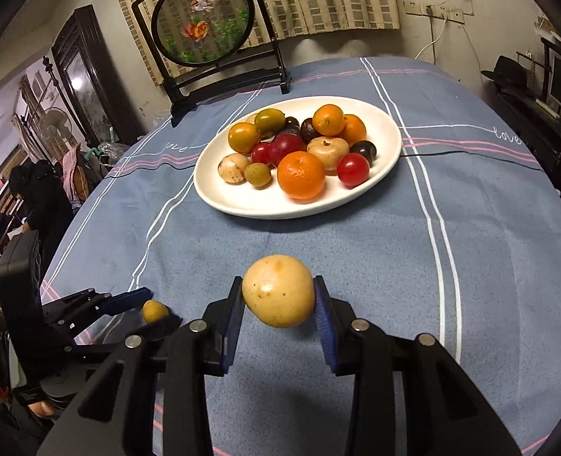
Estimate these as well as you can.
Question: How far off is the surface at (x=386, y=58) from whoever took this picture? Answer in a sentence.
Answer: Seen from the camera, the surface at (x=386, y=58) lies at a depth of 47 centimetres.

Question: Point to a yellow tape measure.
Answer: I don't see a yellow tape measure.

